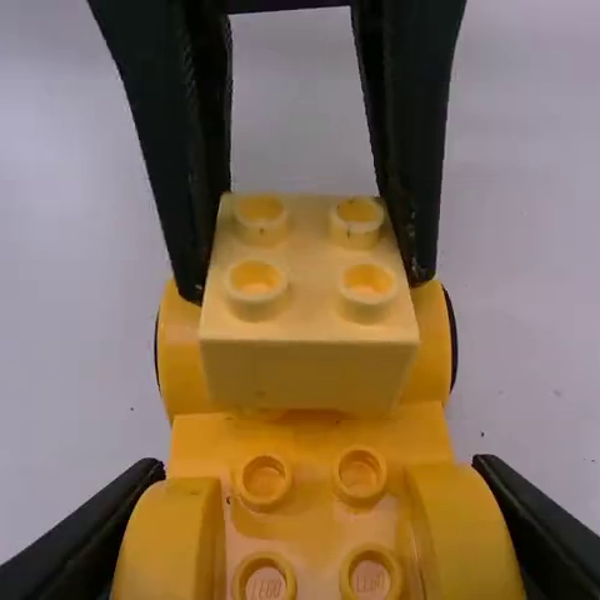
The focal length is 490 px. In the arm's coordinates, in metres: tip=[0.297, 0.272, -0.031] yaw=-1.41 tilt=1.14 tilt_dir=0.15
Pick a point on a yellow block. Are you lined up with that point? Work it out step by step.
Yellow block: at (309, 325)
Spot straight below the gripper: (323, 485)
Offset right in the picture ≈ -0.002 m
Offset up in the picture ≈ 0.011 m
Picture right, in the arm's axes = (cos(yaw), sin(yaw)) = (cos(-1.41), sin(-1.41)) = (0.160, -0.987)
Picture up, in the arm's axes = (-sin(yaw), cos(yaw)) = (0.987, 0.160)
Move = offset right × picture right + offset up × picture up = -0.002 × (0.160, -0.987) + 0.011 × (0.987, 0.160) = (0.011, 0.004) m
Target = tip + move = (0.297, 0.272) + (0.011, 0.004) = (0.308, 0.276) m
Distance to move = √(0.011² + 0.004²) = 0.012 m
Lined up (within 0.02 m)? 0.012 < 0.02, so yes
